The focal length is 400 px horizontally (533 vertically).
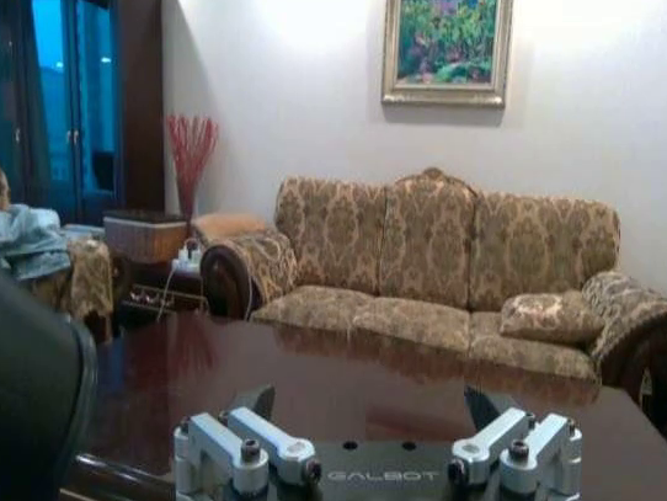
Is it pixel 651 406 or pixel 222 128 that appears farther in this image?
pixel 222 128

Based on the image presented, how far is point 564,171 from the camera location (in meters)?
2.429

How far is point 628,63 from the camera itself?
2.276 m

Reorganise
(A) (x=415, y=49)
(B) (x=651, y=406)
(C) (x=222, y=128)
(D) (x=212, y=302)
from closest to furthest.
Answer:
(B) (x=651, y=406) < (D) (x=212, y=302) < (A) (x=415, y=49) < (C) (x=222, y=128)

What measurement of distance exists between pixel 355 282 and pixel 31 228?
64.53 inches

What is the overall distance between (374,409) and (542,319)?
111.0 centimetres

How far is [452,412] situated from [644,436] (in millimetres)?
522

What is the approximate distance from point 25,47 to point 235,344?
120.17 inches

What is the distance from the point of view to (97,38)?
3.020 m

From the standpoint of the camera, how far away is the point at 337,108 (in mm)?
2869

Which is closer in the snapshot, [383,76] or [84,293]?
[84,293]

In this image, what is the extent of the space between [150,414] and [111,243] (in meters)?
1.799

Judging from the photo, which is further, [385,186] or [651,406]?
[385,186]

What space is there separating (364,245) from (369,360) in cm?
115.1

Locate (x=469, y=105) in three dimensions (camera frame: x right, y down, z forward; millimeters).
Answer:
(884, -708, 2575)

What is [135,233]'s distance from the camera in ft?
8.186

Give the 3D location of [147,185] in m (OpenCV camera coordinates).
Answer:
(-1.466, -0.385, 3.209)

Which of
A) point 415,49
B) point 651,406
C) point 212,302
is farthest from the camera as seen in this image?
point 415,49

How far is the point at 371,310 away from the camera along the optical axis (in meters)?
2.102

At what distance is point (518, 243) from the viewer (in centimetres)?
222.2

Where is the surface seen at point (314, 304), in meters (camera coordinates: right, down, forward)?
(-0.100, 0.215, 2.135)

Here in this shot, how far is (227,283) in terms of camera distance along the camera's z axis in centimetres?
217.3

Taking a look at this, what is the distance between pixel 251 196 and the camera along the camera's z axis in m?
3.132
